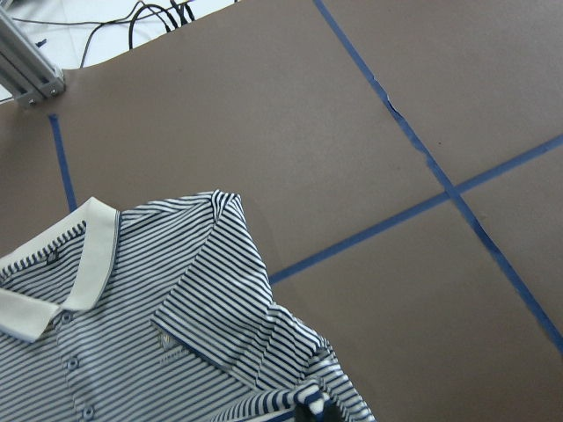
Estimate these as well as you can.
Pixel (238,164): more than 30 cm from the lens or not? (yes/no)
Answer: Yes
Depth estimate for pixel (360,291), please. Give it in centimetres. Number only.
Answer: 40.2
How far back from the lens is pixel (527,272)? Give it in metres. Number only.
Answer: 0.386
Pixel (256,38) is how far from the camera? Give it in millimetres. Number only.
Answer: 562
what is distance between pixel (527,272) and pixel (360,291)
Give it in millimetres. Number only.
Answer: 158
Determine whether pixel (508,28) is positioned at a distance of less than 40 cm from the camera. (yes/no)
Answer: No
